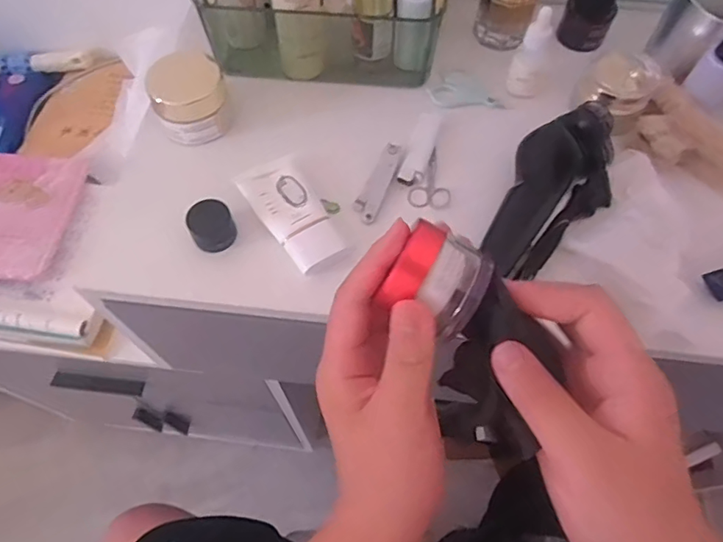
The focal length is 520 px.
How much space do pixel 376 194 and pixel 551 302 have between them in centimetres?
20.8

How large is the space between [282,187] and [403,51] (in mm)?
168

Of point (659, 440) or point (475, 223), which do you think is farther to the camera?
point (475, 223)

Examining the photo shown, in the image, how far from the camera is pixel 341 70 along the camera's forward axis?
0.499 meters

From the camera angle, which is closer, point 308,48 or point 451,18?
point 308,48

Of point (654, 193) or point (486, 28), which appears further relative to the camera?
point (486, 28)

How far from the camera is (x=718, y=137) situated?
0.420 m

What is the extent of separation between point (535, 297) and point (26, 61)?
81.9 cm

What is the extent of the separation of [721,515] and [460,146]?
2.529 ft

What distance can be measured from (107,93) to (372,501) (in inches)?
26.24

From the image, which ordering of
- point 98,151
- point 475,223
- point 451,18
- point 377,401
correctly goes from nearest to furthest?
point 377,401 → point 475,223 → point 451,18 → point 98,151

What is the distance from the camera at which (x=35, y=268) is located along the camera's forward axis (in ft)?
1.836

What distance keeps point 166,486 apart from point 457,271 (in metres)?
0.884

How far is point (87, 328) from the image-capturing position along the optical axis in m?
0.541

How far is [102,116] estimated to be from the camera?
2.233 feet

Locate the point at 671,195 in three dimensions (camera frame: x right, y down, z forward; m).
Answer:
(0.254, -0.062, 0.424)

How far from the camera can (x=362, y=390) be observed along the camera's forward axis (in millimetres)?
263

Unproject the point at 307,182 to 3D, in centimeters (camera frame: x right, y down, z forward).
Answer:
(-4.4, -7.3, 42.5)

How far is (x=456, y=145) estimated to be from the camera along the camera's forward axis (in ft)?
1.483

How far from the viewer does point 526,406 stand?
239 millimetres

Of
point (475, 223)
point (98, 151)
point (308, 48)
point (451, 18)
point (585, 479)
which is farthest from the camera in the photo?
point (98, 151)

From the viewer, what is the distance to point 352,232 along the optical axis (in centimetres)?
41.0

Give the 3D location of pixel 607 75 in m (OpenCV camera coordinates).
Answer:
(0.222, -0.177, 0.463)
